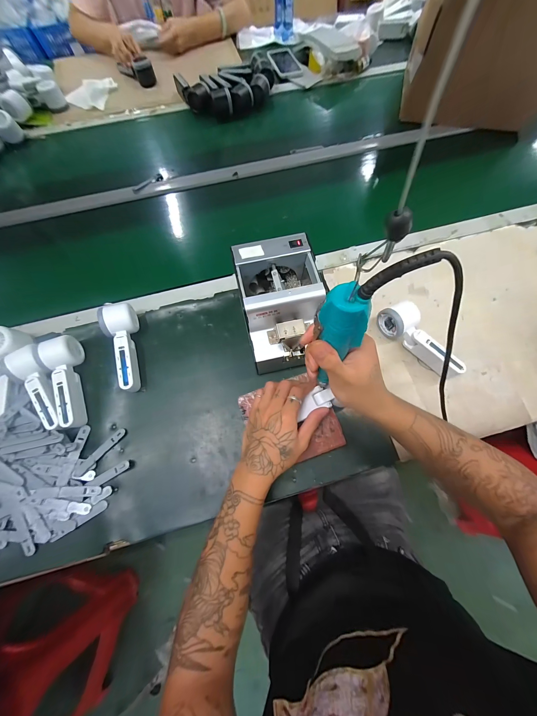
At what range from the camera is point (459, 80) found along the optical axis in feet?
2.134

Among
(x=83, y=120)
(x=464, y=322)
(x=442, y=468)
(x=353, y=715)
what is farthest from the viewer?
(x=83, y=120)

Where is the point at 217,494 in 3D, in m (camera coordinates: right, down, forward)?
(-0.083, 0.222, 0.407)

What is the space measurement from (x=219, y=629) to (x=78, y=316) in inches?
22.89

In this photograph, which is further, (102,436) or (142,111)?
(142,111)

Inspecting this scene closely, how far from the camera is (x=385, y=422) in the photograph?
30.4cm

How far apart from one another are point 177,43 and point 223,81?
1.286 feet

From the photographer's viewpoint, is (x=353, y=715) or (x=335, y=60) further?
(x=335, y=60)

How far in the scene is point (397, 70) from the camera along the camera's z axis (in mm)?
838

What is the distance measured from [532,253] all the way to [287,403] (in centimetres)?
65.2

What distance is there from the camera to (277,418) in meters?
0.343

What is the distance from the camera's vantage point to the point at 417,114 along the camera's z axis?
2.371 ft

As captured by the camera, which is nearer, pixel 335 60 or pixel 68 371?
pixel 68 371

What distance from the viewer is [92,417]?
45.0 centimetres

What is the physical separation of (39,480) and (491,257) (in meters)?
0.967

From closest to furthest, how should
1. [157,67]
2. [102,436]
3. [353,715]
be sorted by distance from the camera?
[353,715] → [102,436] → [157,67]

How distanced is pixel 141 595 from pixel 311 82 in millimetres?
1903

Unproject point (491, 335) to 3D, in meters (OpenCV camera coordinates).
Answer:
(0.443, -0.045, 0.494)

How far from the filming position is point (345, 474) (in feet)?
1.362

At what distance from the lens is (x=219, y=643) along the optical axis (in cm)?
29.1

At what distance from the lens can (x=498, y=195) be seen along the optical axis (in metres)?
1.237

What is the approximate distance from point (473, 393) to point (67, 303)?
4.679 feet

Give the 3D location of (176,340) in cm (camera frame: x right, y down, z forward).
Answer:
(-18.3, -3.4, 49.6)
